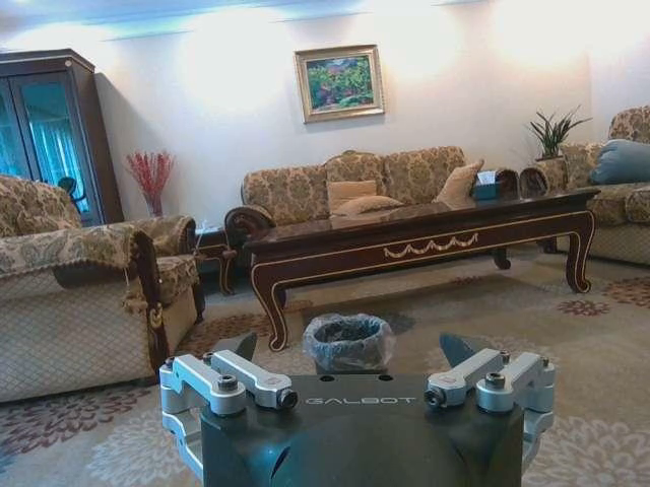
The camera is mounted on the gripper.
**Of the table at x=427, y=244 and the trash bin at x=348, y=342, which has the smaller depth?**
The trash bin

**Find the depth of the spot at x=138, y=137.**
3.66 metres

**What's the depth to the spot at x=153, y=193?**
3.58 metres

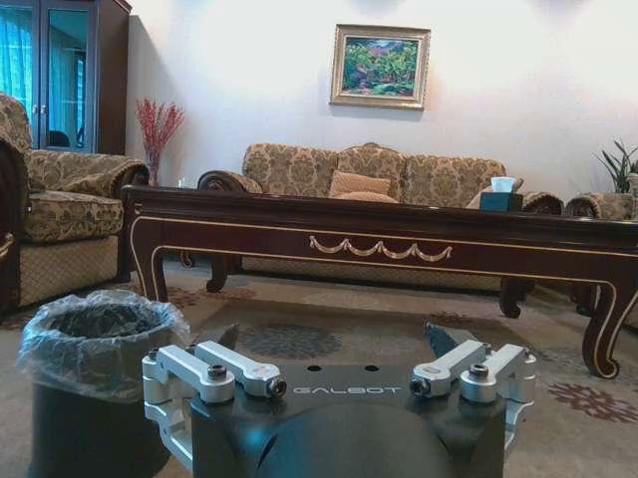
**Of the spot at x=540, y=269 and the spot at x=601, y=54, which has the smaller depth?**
The spot at x=540, y=269

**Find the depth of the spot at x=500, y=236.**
1.23 metres

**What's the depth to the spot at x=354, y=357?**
1.29 metres

